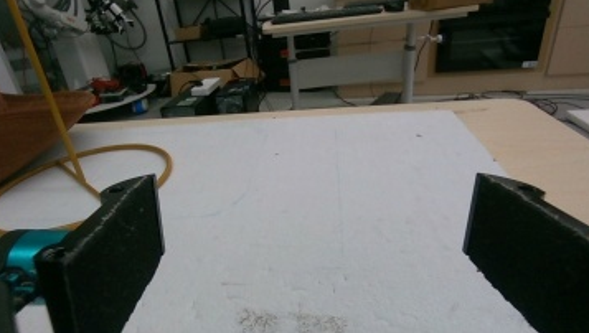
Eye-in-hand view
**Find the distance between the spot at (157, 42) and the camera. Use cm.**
It's roughly 313.2 cm from the lens.

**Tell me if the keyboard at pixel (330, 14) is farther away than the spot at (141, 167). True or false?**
True

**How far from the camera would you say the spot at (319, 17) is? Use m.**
About 1.425 m from the camera.

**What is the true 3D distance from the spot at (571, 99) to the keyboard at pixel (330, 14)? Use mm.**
I'd say 1780 mm.

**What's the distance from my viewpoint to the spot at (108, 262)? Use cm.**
That's 7.0 cm.

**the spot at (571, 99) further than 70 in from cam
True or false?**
True

